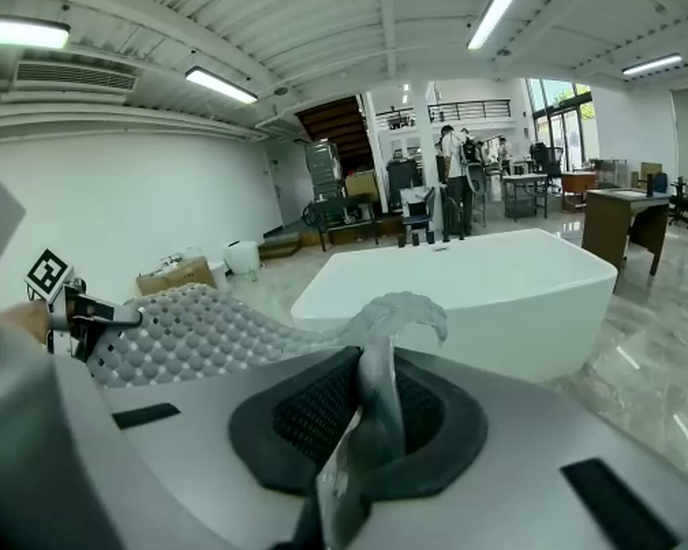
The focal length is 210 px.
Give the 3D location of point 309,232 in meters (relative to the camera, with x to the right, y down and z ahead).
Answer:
(-0.697, -0.824, 3.986)

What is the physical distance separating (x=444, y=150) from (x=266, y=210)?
385.8cm

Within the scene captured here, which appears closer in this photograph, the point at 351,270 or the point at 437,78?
the point at 351,270

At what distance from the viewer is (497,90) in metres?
3.117

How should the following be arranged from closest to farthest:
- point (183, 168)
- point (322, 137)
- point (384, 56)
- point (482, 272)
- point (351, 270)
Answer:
1. point (482, 272)
2. point (351, 270)
3. point (384, 56)
4. point (183, 168)
5. point (322, 137)

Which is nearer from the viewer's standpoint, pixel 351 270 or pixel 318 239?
pixel 351 270

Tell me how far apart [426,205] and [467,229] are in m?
0.777

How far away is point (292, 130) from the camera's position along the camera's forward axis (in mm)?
4092

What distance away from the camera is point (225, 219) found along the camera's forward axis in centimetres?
334.9

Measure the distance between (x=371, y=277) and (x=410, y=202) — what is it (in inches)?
87.24

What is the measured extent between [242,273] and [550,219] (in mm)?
5309

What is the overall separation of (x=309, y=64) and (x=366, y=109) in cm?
145.7

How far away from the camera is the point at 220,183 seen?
3183 millimetres

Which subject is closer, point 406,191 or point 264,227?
point 406,191

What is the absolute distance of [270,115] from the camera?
3114 millimetres

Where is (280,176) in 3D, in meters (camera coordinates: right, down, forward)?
(-1.688, -2.484, 4.848)

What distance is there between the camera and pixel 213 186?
304.2cm

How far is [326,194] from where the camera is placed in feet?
12.142

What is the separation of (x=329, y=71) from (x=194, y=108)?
2.174 meters

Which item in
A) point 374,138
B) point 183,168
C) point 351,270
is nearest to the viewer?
point 351,270

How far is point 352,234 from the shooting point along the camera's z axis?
363.3 centimetres

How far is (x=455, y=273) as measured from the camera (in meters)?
0.881

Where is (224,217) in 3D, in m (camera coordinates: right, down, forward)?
(-2.126, -0.949, 3.308)
